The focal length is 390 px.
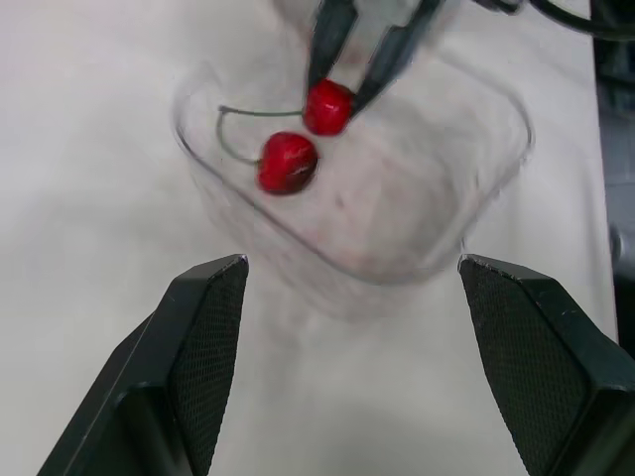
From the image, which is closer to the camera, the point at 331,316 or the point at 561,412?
the point at 561,412

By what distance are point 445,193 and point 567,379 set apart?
22.3 cm

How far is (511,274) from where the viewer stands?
0.080 m

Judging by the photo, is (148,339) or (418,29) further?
(418,29)

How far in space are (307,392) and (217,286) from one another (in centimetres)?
14.0

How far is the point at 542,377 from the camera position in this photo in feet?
0.218

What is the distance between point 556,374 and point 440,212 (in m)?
0.210

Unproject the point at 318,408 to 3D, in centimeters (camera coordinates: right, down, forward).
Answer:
(-0.1, 8.3, 19.6)

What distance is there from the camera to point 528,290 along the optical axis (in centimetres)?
7.3

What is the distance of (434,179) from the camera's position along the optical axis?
0.276 m

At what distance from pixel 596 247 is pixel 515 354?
0.245 metres

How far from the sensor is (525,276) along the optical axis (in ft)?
0.255

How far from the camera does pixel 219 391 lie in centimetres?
7.8

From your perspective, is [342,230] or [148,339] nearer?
[148,339]

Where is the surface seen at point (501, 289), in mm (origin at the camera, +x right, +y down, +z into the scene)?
(37, 10, 81)

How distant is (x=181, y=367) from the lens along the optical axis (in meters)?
0.061

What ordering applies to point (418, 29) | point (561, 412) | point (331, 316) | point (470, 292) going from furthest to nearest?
1. point (331, 316)
2. point (418, 29)
3. point (470, 292)
4. point (561, 412)

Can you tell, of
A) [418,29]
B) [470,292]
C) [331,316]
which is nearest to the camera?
[470,292]

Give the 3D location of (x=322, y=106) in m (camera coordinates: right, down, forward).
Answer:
(0.001, -0.062, 0.180)

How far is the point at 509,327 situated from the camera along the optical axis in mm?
77

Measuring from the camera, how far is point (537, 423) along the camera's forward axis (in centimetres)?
6.8

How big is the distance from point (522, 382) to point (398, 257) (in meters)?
0.173
